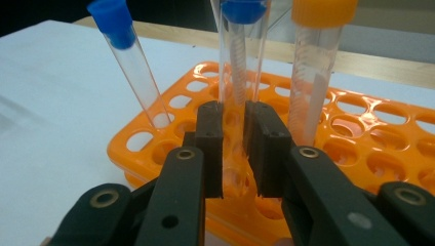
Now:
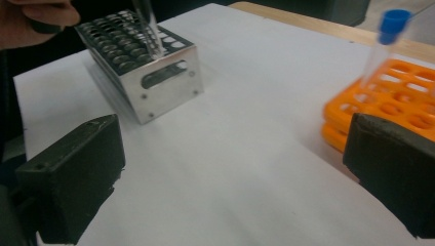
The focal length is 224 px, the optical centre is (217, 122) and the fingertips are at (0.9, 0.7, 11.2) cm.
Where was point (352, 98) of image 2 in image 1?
[147, 126]
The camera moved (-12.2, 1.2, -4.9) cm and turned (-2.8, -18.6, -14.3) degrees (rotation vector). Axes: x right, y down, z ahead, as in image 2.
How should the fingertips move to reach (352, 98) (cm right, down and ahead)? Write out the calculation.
In image 1: (147, 126)
Lens distortion: small
Corrected for the turn = (147, 126) rotated by (2.8, 18.6, 14.3) degrees = (224, 107)
Shift in x = 224 - 352 = -128 px
Pixels from centre = 224 - 217 = 7 px
Depth = (focal length * move right - pixels from centre * move ahead) / shift = (224 * (-12.2) - 7 * (-4.9)) / (-128) = (-2732.8 - (-34.3)) / (-128) = -2698.5 / (-128) = 21.1 cm
Right of the camera ≈ 12.9 cm
Down from the camera ≈ -2.3 cm
From the fingertips = (right, down, depth) - fingertips = (12.9, -2.3, 21.1) - (0.9, 0.7, 11.2) = (12.0, -3.0, 9.9) cm
Between the fingers? no
